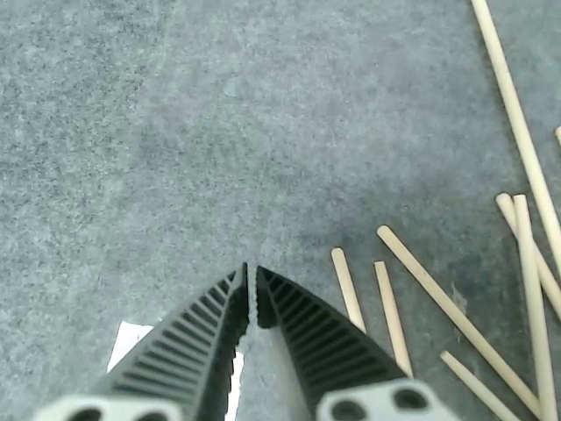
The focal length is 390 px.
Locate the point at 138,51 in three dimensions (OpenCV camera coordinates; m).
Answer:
(-0.074, -0.083, 0.208)

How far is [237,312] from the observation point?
113 millimetres

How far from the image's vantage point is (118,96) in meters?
0.206

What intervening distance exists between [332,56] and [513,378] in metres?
0.172

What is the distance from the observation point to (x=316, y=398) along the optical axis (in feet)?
0.249

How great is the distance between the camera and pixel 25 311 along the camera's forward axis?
0.648ft

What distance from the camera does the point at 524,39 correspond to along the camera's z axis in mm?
195

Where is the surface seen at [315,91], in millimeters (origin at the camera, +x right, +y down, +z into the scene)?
(18, -60, 199)

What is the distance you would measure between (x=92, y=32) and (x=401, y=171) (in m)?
0.176

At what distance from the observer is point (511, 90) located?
18.9 cm

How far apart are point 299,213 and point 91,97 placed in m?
0.124

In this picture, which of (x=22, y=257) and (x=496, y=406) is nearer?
(x=496, y=406)

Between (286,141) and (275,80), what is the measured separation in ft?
0.106

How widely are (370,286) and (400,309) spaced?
1.7cm

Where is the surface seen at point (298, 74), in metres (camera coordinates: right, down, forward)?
(0.010, -0.069, 0.201)

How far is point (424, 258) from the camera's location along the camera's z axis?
0.187m

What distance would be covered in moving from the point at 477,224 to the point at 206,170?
133 mm

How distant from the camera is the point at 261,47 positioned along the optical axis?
0.204 m

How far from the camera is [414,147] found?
19.3 cm

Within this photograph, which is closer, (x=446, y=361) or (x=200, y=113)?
(x=446, y=361)
